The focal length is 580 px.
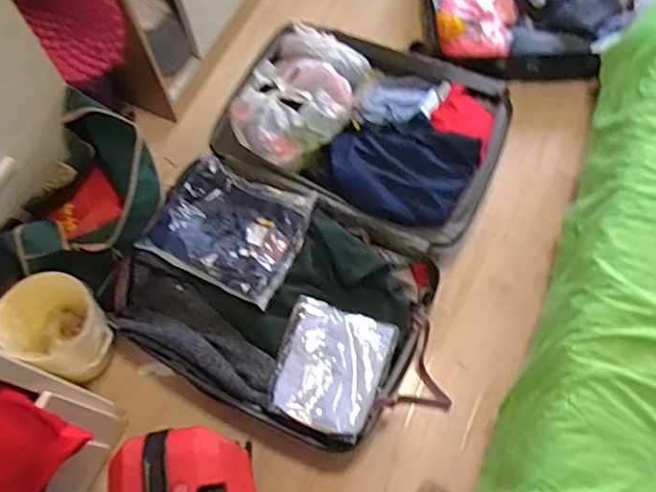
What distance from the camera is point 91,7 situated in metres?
1.443

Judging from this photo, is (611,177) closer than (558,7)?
Yes

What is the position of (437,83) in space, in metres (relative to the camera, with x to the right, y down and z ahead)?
(0.324, -0.479, 1.715)

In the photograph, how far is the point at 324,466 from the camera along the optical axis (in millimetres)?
1465

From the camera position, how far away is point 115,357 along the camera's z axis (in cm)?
156.6

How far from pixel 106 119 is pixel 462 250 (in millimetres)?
1030

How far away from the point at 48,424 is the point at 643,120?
4.707 ft

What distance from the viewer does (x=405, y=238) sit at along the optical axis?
1.523 m

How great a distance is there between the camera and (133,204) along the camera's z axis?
1.399 m

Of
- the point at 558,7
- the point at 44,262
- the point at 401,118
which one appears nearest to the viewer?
the point at 44,262

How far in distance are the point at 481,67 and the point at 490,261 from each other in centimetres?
63.0

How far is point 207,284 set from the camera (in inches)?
59.59

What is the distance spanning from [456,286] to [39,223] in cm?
111.6

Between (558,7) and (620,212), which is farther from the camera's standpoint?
(558,7)

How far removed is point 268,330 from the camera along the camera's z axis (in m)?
1.464

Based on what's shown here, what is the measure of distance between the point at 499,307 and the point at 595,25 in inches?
37.91

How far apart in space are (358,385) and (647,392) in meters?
0.605

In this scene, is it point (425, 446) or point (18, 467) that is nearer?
point (18, 467)

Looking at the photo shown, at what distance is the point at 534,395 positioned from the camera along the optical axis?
117.4 cm

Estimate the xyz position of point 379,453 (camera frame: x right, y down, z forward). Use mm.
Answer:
(129, 524, 1469)

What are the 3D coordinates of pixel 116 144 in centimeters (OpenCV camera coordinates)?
(-56.6, -27.3, 155.6)

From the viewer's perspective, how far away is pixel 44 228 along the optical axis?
1474 mm

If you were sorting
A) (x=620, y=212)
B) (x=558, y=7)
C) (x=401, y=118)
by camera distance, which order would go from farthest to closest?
(x=558, y=7) > (x=401, y=118) > (x=620, y=212)
